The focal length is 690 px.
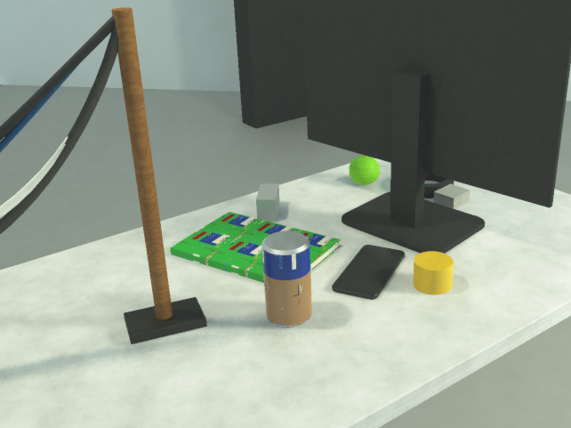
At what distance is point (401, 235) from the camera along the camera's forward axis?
1189 mm

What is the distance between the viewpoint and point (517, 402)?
71.39 inches

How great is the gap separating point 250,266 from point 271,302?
15.7 cm

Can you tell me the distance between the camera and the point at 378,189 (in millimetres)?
1395

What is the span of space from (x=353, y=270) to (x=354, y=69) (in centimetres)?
37.1

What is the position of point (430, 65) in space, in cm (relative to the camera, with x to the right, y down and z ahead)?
(23.3, -23.9, 110.6)

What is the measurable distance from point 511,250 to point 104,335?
660 mm

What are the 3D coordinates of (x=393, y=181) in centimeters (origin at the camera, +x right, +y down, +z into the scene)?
(19.0, -5.8, 120.9)

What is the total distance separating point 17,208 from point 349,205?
65.7cm

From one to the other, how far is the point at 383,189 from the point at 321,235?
0.848 ft

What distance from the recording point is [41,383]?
0.889 metres

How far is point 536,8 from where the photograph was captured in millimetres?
949

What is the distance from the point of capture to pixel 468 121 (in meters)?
1.089

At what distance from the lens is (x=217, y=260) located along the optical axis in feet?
3.719

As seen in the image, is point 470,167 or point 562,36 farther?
point 470,167

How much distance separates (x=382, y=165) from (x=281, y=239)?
62.0 centimetres

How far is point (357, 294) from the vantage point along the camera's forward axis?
1033mm

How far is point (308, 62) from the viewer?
1299 millimetres

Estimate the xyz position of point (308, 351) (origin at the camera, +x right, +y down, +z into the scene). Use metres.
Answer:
(0.030, 0.183, 0.920)
